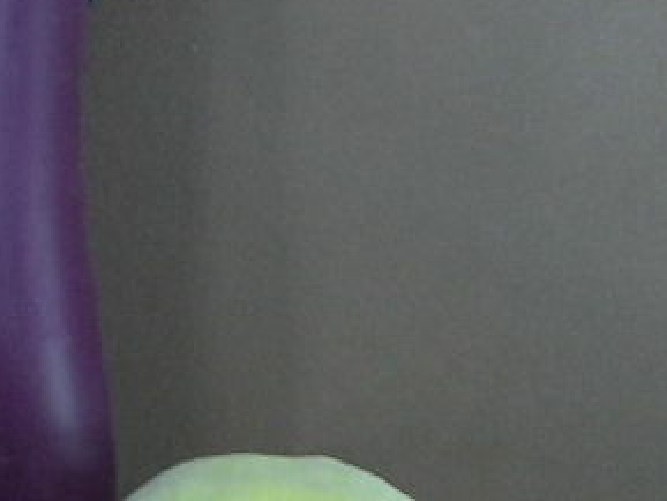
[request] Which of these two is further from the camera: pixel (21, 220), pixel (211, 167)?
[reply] In this photo, of pixel (21, 220) and pixel (211, 167), the more distant one is pixel (211, 167).
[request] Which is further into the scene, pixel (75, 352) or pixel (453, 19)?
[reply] When pixel (75, 352) and pixel (453, 19) are compared by camera distance, the farther is pixel (453, 19).
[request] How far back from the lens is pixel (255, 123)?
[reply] The picture puts pixel (255, 123) at a depth of 8.6 inches.
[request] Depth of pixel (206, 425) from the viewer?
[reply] Pixel (206, 425) has a depth from the camera of 8.4 inches.
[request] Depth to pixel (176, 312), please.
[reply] From the viewpoint of this photo, pixel (176, 312) is 8.5 inches away.
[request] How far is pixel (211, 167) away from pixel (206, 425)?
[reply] Between pixel (211, 167) and pixel (206, 425), the distance is 2.0 inches.
